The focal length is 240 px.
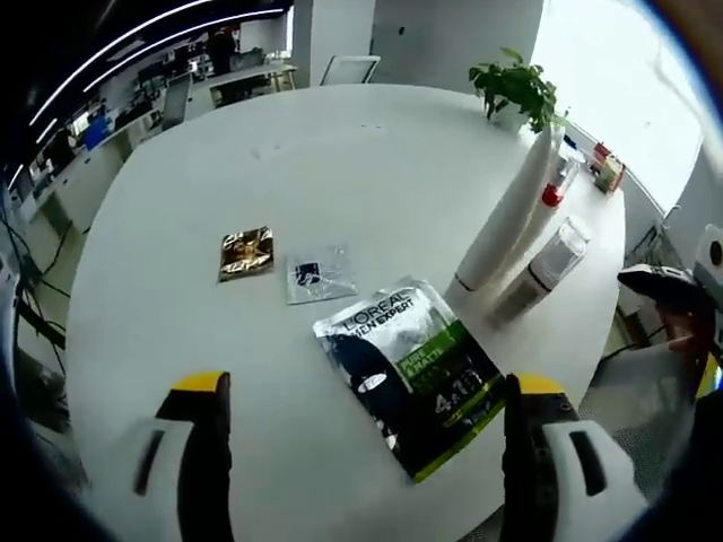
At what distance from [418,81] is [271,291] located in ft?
10.77

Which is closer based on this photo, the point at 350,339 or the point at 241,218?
the point at 350,339

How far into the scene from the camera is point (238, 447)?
0.13 meters

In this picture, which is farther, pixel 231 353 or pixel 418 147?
pixel 418 147

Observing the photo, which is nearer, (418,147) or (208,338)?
(208,338)

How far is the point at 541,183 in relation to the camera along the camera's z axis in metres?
0.10

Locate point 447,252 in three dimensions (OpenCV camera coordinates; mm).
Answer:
(95, -22, 265)

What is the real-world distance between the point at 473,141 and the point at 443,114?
22.1 cm

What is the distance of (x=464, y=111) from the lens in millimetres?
736

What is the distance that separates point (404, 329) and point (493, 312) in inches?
3.42

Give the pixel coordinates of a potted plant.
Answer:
[514, 87]

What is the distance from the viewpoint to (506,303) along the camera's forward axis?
0.593 feet

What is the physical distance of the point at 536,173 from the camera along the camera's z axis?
98mm

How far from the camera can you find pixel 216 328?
0.19m

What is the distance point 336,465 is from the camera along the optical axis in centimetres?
13.3

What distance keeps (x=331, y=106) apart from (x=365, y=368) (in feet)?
2.26

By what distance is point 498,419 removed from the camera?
0.516 ft

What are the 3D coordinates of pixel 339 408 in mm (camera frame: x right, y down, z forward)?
(-20, 106, 162)
